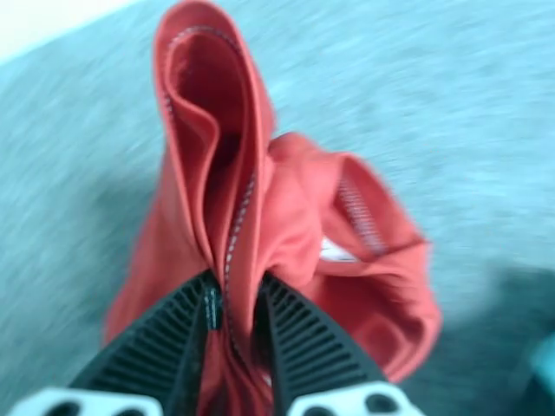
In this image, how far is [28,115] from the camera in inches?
11.83

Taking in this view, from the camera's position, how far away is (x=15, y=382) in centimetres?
23.2

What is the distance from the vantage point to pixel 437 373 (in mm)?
227

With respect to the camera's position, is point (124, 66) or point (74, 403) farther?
point (124, 66)

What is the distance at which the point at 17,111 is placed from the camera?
0.992 ft

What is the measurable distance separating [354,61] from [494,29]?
11.5cm

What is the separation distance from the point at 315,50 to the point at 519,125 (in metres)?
0.163

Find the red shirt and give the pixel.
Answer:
[261, 225]

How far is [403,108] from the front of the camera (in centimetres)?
29.3

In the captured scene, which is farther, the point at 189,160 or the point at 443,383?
the point at 443,383

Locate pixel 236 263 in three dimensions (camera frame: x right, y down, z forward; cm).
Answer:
(-1.4, 1.7, 11.8)

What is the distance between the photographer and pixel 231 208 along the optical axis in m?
0.125

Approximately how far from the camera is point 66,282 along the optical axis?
9.88 inches

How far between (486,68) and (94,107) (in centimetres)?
30.2

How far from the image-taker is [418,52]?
31.0cm

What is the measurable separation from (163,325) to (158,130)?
8.69 inches

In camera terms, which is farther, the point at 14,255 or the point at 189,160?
the point at 14,255

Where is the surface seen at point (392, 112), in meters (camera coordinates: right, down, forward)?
(0.081, -0.072, 0.291)
